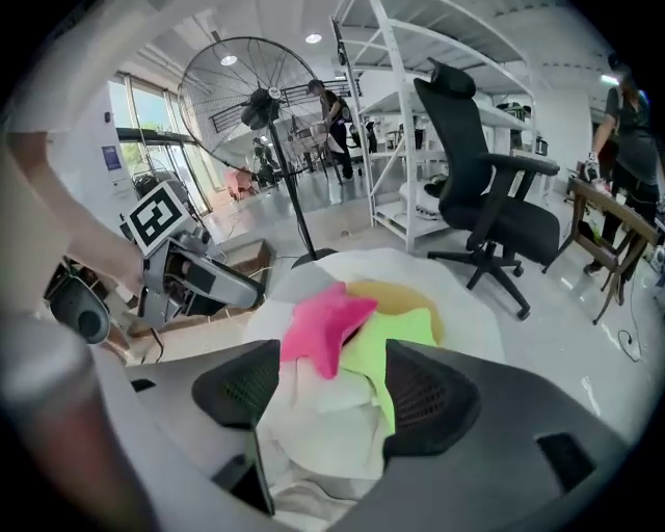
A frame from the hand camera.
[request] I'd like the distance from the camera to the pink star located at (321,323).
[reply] 0.417m
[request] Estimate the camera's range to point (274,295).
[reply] 0.713m
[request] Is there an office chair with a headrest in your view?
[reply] Yes, there is a black office chair with a headrest on the right.
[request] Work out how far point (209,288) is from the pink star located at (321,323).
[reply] 0.333m
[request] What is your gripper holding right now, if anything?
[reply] Nothing; the jaws are open.
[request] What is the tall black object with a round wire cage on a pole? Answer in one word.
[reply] Fan
